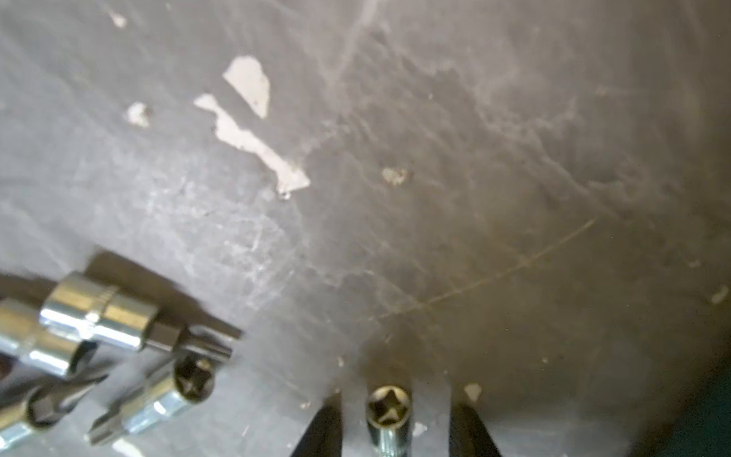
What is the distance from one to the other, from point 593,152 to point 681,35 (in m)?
0.023

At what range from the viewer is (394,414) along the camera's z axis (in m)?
0.094

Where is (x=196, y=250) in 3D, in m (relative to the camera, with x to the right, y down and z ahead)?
(-0.035, 0.004, 0.082)

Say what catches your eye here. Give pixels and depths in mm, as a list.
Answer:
- desktop [480,108]: 68 mm

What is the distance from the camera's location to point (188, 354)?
90 mm

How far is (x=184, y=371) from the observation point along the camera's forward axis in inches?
3.45

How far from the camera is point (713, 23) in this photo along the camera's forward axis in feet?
0.198

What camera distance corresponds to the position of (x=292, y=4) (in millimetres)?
63

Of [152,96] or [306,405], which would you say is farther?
[306,405]

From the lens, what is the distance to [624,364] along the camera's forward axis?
3.51 inches

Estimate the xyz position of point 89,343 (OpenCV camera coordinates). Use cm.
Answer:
(-5.8, 2.3, 8.6)

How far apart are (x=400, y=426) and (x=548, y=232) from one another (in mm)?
55

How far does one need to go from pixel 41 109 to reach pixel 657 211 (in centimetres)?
12.1

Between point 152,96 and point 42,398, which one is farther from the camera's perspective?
point 42,398

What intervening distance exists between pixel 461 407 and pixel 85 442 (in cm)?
9.8

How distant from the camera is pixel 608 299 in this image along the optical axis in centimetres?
8.2

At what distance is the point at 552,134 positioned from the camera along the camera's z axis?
0.227 ft

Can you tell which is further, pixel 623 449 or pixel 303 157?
pixel 623 449
